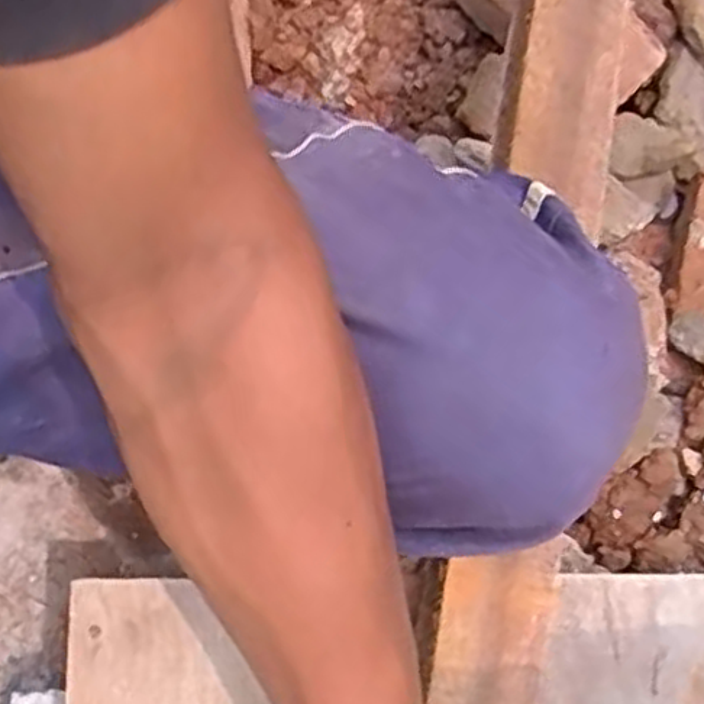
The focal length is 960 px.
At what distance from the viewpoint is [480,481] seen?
344 mm

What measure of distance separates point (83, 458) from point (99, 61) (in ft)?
0.785

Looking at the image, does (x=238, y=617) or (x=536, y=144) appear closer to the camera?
(x=238, y=617)

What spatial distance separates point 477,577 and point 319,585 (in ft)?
0.549

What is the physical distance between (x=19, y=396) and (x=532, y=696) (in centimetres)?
26.9

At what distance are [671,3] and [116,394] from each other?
0.652 meters

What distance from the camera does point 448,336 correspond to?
0.331 metres

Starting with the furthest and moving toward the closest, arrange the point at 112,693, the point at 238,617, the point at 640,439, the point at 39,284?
the point at 640,439 → the point at 112,693 → the point at 39,284 → the point at 238,617

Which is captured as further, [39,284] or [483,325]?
[39,284]

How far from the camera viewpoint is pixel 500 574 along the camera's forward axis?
0.457 meters

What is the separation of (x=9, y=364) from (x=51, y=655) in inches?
13.37

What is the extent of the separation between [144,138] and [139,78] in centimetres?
1.3

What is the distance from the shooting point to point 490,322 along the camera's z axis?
1.086ft

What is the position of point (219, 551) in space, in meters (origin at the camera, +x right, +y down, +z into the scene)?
(-0.042, 0.064, 0.305)

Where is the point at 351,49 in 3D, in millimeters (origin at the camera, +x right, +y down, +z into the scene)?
(0, -238, 799)

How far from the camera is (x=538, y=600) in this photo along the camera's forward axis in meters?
0.463

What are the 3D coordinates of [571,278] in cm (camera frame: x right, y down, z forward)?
(7.9, -2.6, 34.6)

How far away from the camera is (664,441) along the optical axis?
0.656 m

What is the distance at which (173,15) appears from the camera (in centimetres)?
22.8

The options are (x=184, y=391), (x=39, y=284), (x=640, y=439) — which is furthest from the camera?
(x=640, y=439)

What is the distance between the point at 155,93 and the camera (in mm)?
228

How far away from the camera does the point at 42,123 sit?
0.231m

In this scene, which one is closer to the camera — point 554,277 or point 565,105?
point 554,277
